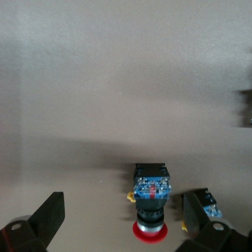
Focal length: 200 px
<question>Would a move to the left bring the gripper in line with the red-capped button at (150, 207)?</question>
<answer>no</answer>
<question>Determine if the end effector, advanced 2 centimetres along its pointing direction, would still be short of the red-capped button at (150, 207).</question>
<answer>yes</answer>
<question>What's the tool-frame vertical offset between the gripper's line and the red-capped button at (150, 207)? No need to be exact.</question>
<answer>down by 2 centimetres</answer>
